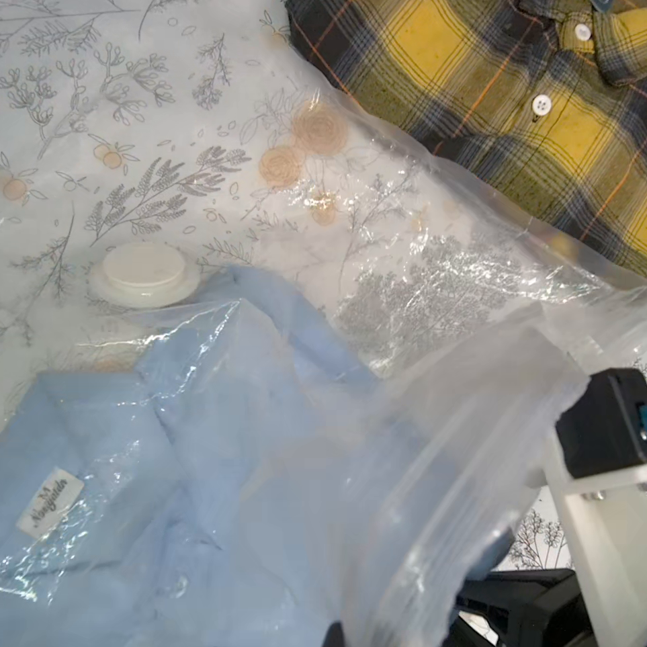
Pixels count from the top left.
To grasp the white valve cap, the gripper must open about 1.6 inches.
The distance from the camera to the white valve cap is 10.7 inches.
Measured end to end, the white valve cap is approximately 2.5 inches.
